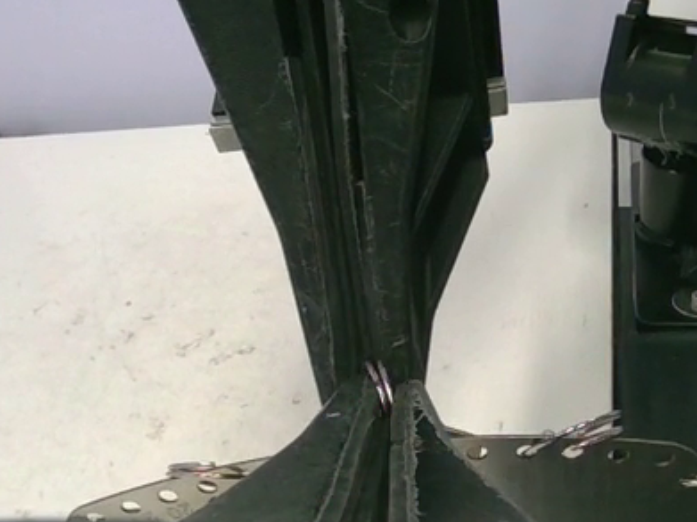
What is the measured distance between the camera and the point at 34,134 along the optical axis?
99.0cm

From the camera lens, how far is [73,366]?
0.519 meters

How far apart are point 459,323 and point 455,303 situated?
21 millimetres

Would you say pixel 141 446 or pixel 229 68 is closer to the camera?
pixel 229 68

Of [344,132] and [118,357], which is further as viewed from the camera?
[118,357]

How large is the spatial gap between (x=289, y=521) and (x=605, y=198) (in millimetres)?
529

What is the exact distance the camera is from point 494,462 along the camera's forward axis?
0.373 m

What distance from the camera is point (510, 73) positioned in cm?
77.9

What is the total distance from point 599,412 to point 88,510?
0.272 metres

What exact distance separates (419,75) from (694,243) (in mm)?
376

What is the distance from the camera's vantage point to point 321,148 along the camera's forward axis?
154mm

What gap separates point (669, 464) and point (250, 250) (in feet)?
1.163

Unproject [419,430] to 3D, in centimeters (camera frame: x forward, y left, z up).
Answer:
(10.9, -1.0, -2.4)

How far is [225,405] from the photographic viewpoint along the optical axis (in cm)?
45.6

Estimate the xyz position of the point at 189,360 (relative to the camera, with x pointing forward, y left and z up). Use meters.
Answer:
(0.499, 0.100, -0.064)

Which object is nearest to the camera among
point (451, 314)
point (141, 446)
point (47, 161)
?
point (141, 446)

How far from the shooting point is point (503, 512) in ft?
0.264

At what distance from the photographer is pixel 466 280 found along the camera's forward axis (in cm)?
51.3

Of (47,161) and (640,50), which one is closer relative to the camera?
(640,50)

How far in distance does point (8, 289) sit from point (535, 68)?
521 millimetres

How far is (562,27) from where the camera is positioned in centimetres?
74.1

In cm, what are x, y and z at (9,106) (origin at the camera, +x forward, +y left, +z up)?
(97.4, 40.4, 18.5)

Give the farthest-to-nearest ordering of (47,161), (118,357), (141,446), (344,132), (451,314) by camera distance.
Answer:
(47,161), (118,357), (451,314), (141,446), (344,132)
